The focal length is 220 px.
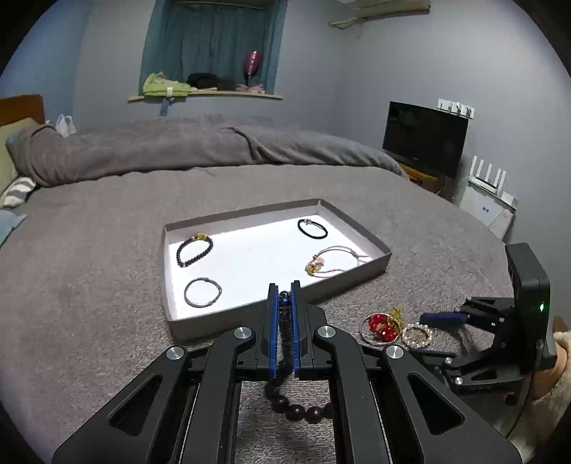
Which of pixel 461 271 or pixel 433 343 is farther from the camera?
pixel 461 271

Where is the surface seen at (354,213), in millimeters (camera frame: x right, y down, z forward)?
(153, -50, 469)

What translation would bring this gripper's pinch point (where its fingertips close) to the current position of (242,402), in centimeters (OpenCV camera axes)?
(-3.5, 10.1, 0.9)

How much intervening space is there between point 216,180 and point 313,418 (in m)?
0.58

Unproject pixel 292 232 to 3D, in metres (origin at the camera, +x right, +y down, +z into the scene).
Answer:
(0.011, -0.007, 0.376)

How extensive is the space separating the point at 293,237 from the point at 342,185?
1.147 feet

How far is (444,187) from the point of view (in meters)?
1.32

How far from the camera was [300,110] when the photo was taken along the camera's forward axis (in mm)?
2233

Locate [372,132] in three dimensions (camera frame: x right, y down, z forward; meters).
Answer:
(0.862, -1.022, 1.890)

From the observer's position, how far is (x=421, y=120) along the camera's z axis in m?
1.23

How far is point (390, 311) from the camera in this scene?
0.24 meters

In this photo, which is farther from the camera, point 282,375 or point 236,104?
point 236,104

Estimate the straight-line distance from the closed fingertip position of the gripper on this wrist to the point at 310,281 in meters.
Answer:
0.15

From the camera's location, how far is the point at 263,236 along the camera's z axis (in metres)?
0.36

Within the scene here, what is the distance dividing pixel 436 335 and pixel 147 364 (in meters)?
0.31

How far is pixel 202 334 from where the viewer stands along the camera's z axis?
0.19 meters

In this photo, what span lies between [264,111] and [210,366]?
2.48 m

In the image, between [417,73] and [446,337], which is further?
[417,73]

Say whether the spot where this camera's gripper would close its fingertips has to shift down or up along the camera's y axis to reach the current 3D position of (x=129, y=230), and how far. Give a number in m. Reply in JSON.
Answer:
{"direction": "up", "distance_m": 0.045}

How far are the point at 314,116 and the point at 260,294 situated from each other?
2.59m

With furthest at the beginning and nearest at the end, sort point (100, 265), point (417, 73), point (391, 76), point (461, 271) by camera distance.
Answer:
point (391, 76), point (417, 73), point (461, 271), point (100, 265)

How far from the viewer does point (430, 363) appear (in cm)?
15.0

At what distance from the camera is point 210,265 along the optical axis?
287 millimetres

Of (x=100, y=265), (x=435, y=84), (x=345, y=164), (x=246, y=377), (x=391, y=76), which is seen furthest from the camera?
(x=391, y=76)

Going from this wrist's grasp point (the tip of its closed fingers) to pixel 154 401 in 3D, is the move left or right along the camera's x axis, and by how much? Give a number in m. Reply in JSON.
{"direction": "left", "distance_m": 0.036}

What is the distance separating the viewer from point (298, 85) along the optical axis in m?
2.05

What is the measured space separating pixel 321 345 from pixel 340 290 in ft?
0.66
